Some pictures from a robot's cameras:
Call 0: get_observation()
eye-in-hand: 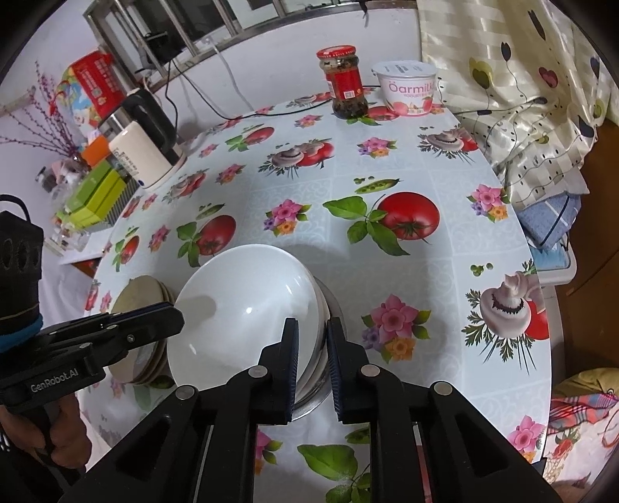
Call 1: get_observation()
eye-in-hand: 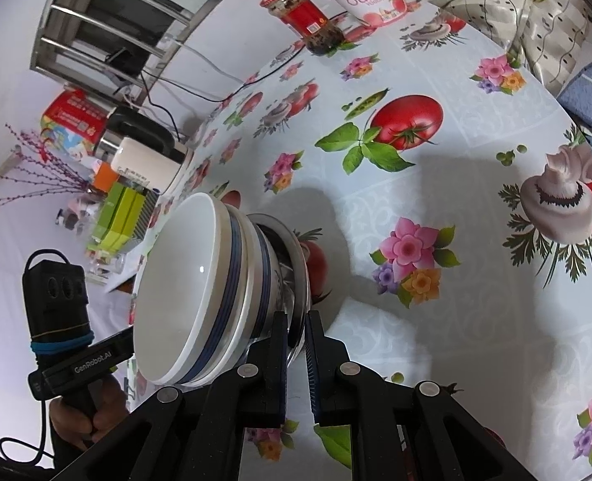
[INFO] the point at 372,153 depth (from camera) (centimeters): 20.0
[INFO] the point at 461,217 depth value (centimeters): 13.4
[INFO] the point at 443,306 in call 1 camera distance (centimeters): 12.5
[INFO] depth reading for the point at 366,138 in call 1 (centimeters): 21.1
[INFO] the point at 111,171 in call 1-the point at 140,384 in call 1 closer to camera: point at 140,384 in call 1
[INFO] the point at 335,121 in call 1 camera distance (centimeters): 24.8
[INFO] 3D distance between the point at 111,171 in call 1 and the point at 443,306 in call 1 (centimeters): 94.7
